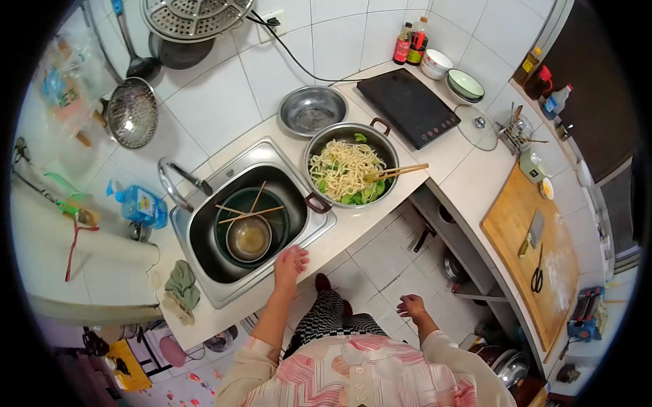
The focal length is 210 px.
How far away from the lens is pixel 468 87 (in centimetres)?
67.8

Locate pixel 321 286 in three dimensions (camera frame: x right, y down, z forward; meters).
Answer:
(-0.045, 0.546, 1.152)

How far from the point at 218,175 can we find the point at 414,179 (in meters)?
0.681

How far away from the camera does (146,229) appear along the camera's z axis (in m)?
0.524

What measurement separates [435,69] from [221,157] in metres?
1.001

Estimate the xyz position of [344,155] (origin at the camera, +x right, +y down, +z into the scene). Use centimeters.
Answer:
(4.8, -12.4, 66.4)

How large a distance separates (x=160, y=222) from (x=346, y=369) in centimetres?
72.6

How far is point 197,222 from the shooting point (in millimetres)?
612

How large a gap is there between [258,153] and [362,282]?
0.984 metres

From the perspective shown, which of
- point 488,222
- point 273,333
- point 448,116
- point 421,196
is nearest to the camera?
point 273,333

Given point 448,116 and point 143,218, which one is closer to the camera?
point 143,218

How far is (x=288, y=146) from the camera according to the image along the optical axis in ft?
2.269

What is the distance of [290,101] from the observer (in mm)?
687

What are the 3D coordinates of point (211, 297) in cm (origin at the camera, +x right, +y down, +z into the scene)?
(-35.4, 30.9, 49.6)

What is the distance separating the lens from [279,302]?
0.398m

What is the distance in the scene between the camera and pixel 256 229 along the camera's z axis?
0.694m

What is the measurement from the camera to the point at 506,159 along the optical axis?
67.2 cm

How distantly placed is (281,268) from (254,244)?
273 mm

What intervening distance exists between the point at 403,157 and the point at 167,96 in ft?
2.594

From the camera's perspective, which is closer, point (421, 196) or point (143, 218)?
point (143, 218)

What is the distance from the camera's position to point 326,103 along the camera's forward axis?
69.3 centimetres

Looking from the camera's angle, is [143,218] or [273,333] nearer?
[273,333]

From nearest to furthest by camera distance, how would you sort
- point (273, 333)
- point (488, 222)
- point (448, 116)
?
point (273, 333)
point (488, 222)
point (448, 116)
